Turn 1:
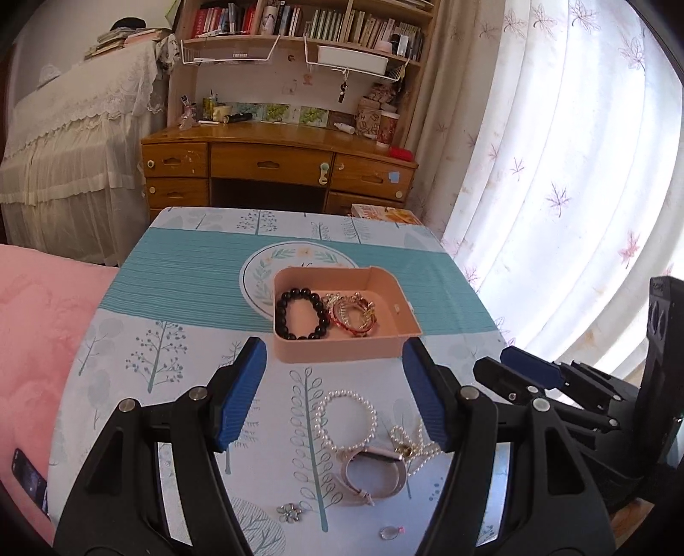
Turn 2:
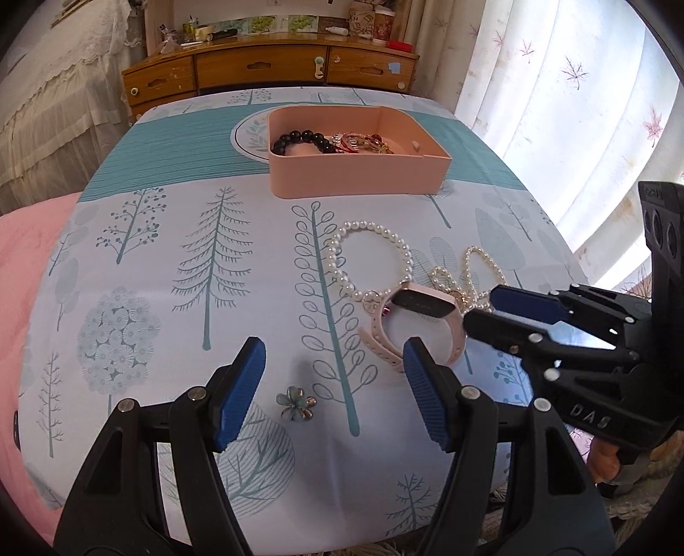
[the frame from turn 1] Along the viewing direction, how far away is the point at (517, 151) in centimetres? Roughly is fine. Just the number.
49
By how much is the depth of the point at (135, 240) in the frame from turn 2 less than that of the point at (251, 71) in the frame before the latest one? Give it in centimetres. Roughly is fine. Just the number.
91
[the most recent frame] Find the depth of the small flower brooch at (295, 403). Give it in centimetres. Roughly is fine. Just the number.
14
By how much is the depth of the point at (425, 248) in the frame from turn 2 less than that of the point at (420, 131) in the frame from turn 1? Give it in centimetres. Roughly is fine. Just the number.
82
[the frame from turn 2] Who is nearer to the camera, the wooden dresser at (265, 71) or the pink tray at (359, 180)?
pink tray
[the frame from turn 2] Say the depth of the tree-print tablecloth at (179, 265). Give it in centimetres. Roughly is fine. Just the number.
18
